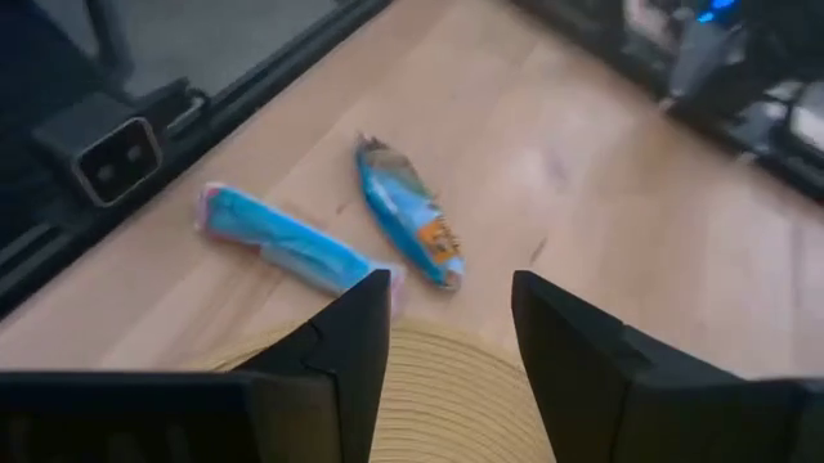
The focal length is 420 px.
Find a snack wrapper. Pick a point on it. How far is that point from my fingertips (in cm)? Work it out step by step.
Where the fingertips would meet: at (450, 300), depth ≈ 10.9 cm
Snack wrapper: at (399, 197), depth ≈ 28.0 cm
Forward = object depth − fingertip depth = 28.0 − 10.9 = 17.1 cm
Right of the fingertips ≈ -1.7 cm
Down from the fingertips ≈ -4.1 cm
Distance = √(forward² + right² + down²) = √(17.1² + (-1.7)² + (-4.1)²) = 17.7 cm
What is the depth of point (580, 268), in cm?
32.5
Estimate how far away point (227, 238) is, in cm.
24.7
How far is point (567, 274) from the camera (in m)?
0.318
